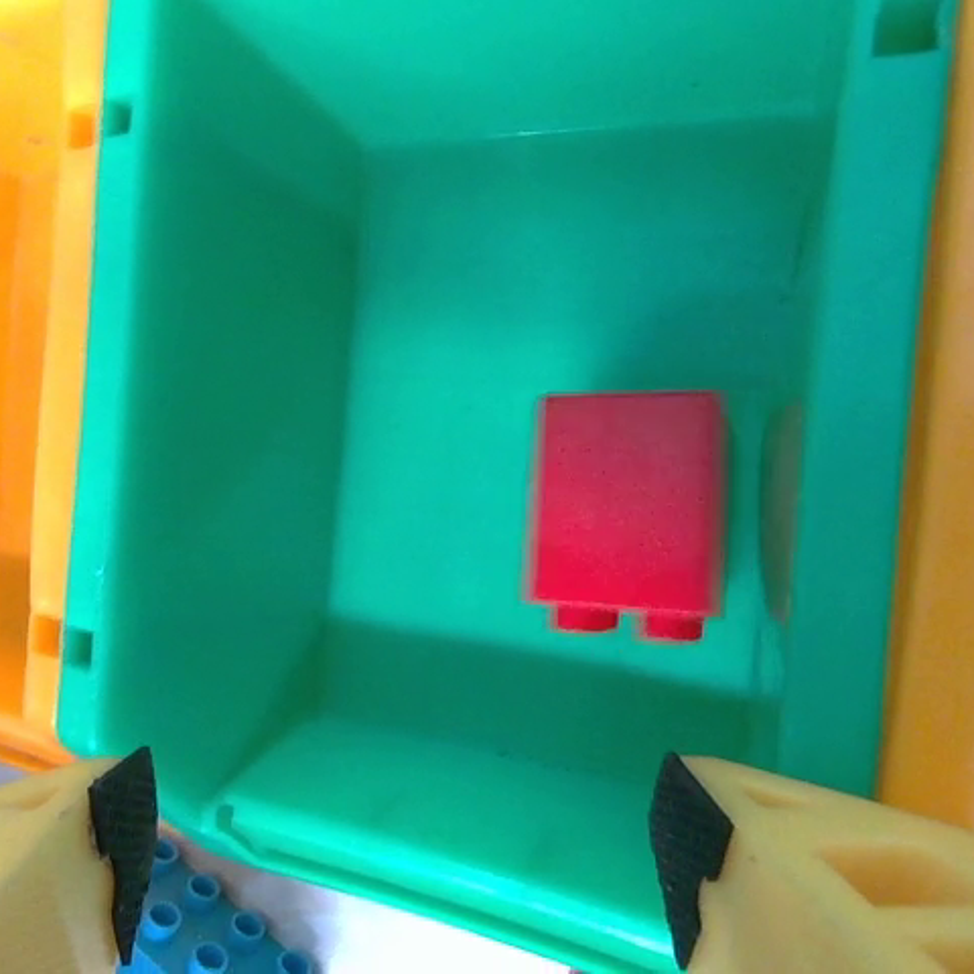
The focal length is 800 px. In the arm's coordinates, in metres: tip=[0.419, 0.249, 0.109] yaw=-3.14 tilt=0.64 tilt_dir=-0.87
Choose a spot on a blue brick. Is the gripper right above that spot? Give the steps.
Blue brick: at (195, 932)
Going straight down, the gripper lands at: (577, 664)
Error right in the picture ≈ -0.095 m
Error up in the picture ≈ -0.074 m
Picture right, in the arm's axes = (cos(yaw), sin(yaw)) = (cos(-3.14), sin(-3.14)) = (-1.000, -0.002)
Picture up, in the arm's axes = (-sin(yaw), cos(yaw)) = (0.002, -1.000)
Move = error right * picture right + error up * picture up = -0.095 * (-1.000, -0.002) + (-0.074) * (0.002, -1.000) = (0.095, 0.074) m
Target = tip + move = (0.419, 0.249) + (0.095, 0.074) = (0.514, 0.323) m
Distance to move = sqrt(0.095^2 + 0.074^2) = 0.120 m
Lined up (within 0.02 m)? 0.120 >= 0.02, so no
